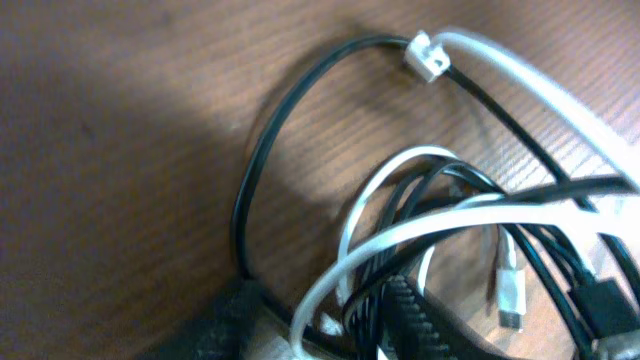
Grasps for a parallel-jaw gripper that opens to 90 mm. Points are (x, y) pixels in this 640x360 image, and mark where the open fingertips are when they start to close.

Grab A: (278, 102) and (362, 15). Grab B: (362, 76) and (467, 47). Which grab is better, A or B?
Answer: B

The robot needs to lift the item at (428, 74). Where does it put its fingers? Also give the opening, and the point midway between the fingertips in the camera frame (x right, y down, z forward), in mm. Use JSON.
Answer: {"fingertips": [[398, 84], [439, 38]], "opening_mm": 32, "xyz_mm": [39, -49, 131]}

